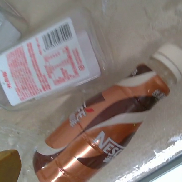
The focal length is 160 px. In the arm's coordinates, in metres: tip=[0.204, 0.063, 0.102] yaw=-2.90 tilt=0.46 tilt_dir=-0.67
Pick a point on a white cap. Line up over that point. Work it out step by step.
White cap: at (175, 59)
Spot straight below the gripper: (116, 136)
Gap right in the picture ≈ 0.044 m
Gap up in the picture ≈ 0.061 m
Picture right, in the arm's axes = (cos(yaw), sin(yaw)) = (cos(-2.90), sin(-2.90)) = (-0.971, -0.239)
Picture up, in the arm's axes = (-sin(yaw), cos(yaw)) = (0.239, -0.971)
Move = gap right × picture right + gap up × picture up = 0.044 × (-0.971, -0.239) + 0.061 × (0.239, -0.971) = (-0.028, -0.070) m
New position = tip + move = (0.204, 0.063) + (-0.028, -0.070) = (0.176, -0.007) m
Distance to move = √((-0.028)² + (-0.070)²) = 0.075 m
Lined up already (within 0.02 m)? 0.075 ≥ 0.02, so no
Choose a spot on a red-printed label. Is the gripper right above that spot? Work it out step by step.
Red-printed label: at (39, 71)
Spot straight below the gripper: (116, 136)
Gap right in the picture ≈ -0.072 m
Gap up in the picture ≈ 0.053 m
Picture right, in the arm's axes = (cos(yaw), sin(yaw)) = (cos(-2.90), sin(-2.90)) = (-0.971, -0.239)
Picture up, in the arm's axes = (-sin(yaw), cos(yaw)) = (0.239, -0.971)
Move = gap right × picture right + gap up × picture up = -0.072 × (-0.971, -0.239) + 0.053 × (0.239, -0.971) = (0.083, -0.034) m
New position = tip + move = (0.204, 0.063) + (0.083, -0.034) = (0.287, 0.029) m
Distance to move = √(0.083² + (-0.034)²) = 0.090 m
Lined up (within 0.02 m)? 0.090 ≥ 0.02, so no
